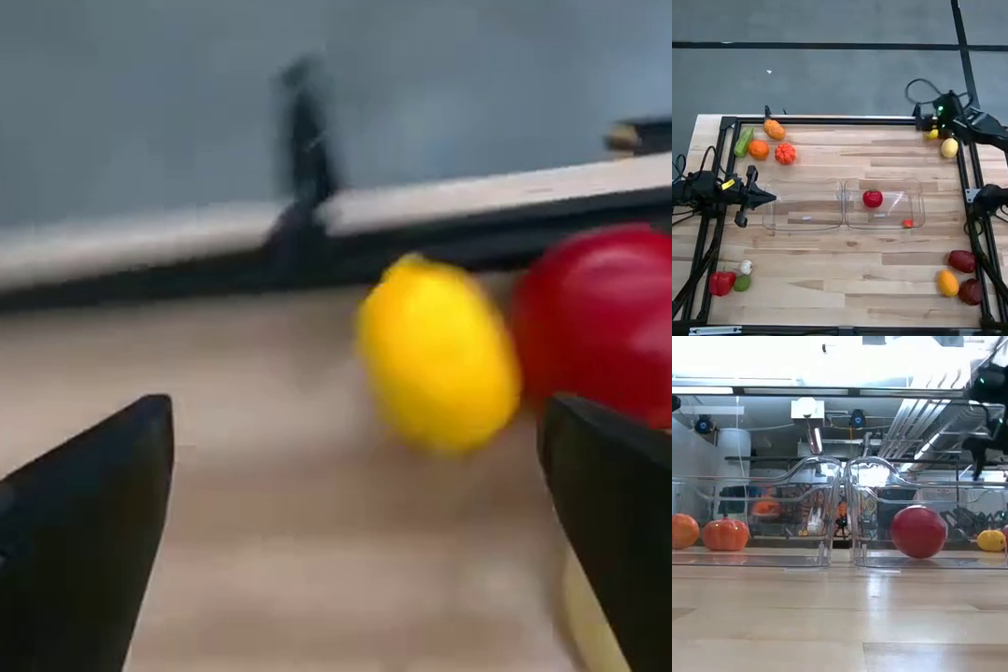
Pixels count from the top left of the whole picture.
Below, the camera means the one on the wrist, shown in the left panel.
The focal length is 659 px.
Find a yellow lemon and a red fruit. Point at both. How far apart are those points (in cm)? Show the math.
Yellow lemon: pixel (434, 355), depth ≈ 21.6 cm
Red fruit: pixel (626, 324), depth ≈ 20.0 cm
Gap across the image ≈ 5.7 cm
Depth gap = 21.6 - 20.0 = 1.6 cm
Distance = √(gap across the image² + depth gap²) = √(5.7² + 1.6²) = 5.9 cm
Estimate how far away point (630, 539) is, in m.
0.082
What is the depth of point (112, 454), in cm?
8.2
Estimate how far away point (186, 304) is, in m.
0.284
